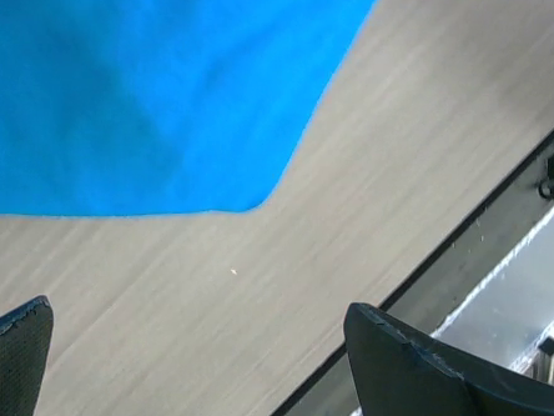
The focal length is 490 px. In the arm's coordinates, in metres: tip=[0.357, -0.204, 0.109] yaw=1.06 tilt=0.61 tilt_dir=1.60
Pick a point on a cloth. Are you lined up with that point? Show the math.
Cloth: pixel (71, 80)
Going straight down, the gripper lands at: (98, 193)
Offset right in the picture ~ -0.005 m
Offset up in the picture ~ 0.049 m
Picture right, in the arm's axes = (cos(yaw), sin(yaw)) = (cos(1.06), sin(1.06)) = (0.489, 0.872)
Picture up, in the arm's axes = (-sin(yaw), cos(yaw)) = (-0.872, 0.489)
Move = offset right * picture right + offset up * picture up = -0.005 * (0.489, 0.872) + 0.049 * (-0.872, 0.489) = (-0.045, 0.020) m
Target = tip + move = (0.357, -0.204) + (-0.045, 0.020) = (0.312, -0.184) m
Length of the move = sqrt((-0.045)**2 + 0.020**2) = 0.049 m
Lined up (within 0.02 m)? 0.049 >= 0.02, so no
